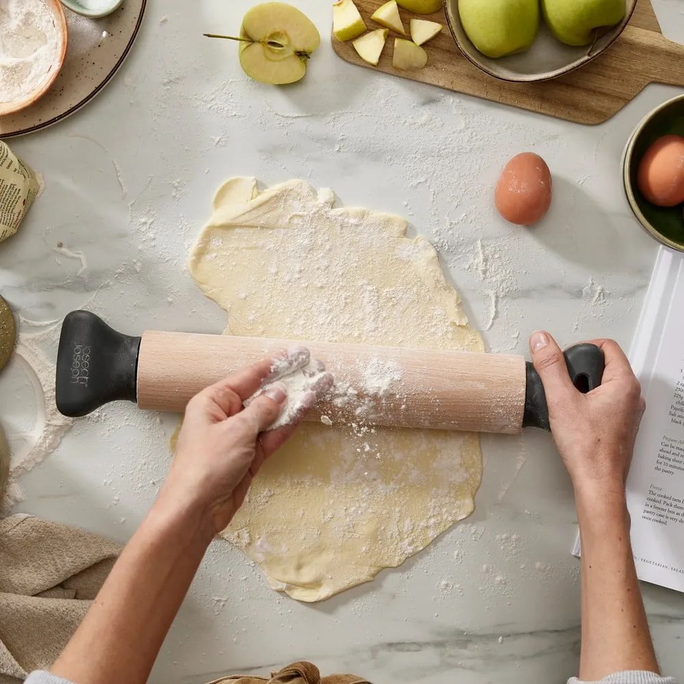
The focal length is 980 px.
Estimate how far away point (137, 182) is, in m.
0.773
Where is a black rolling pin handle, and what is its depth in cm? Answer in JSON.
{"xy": [94, 364], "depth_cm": 71.9}
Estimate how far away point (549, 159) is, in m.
0.788
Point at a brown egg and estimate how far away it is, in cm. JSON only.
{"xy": [524, 189], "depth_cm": 75.1}
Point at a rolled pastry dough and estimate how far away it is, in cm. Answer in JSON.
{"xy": [340, 301], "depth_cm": 76.2}
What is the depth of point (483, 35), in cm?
74.4
